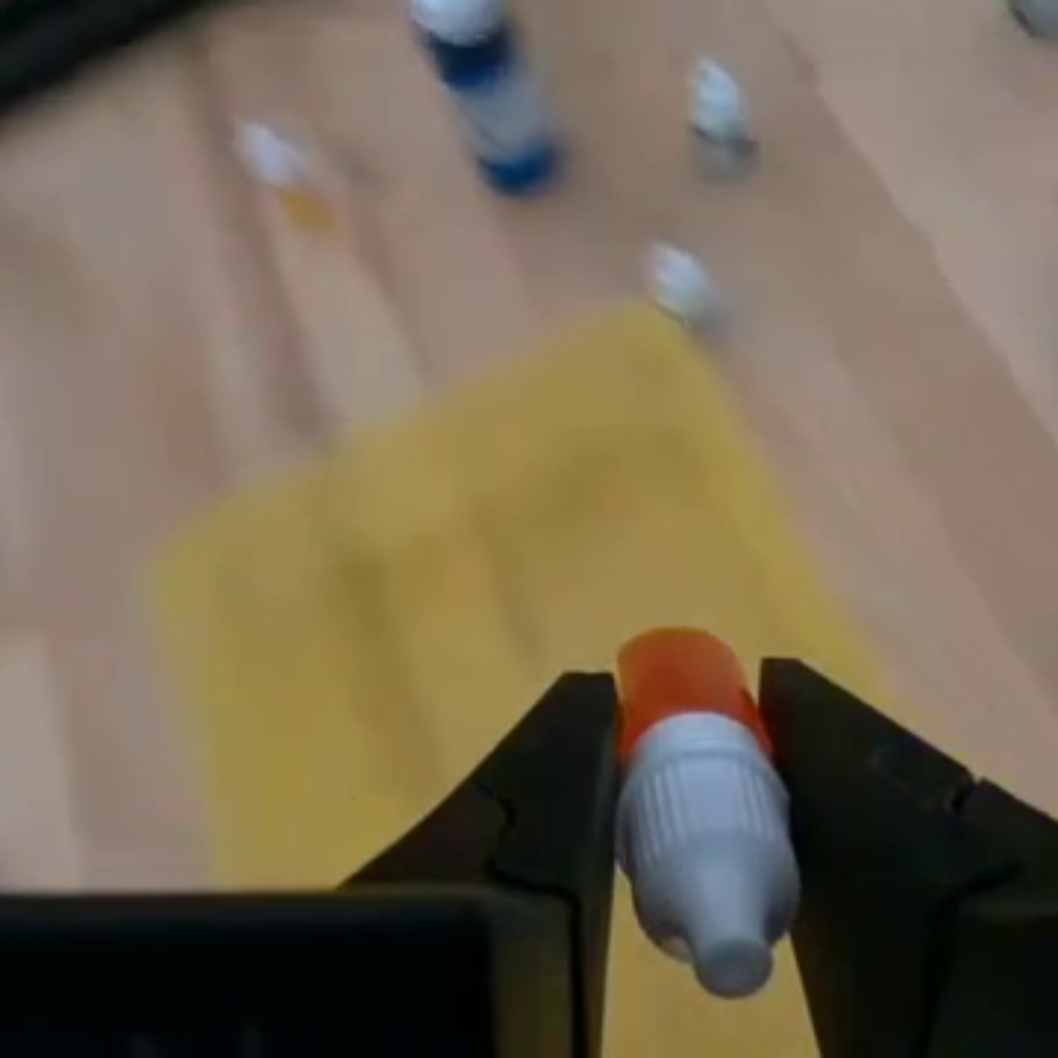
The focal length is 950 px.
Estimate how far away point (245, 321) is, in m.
0.416
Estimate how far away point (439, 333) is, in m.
0.391
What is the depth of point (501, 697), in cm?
32.9
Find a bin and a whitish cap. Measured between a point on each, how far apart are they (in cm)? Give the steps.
Bin: at (412, 648), depth ≈ 34.3 cm
Whitish cap: at (686, 794), depth ≈ 8.2 cm
Difference in the image plane ≈ 7.7 cm
Depth difference = 34.3 − 8.2 = 26.1 cm
Distance = √(difference in the image plane² + depth difference²) = √(7.7² + 26.1²) = 27.2 cm
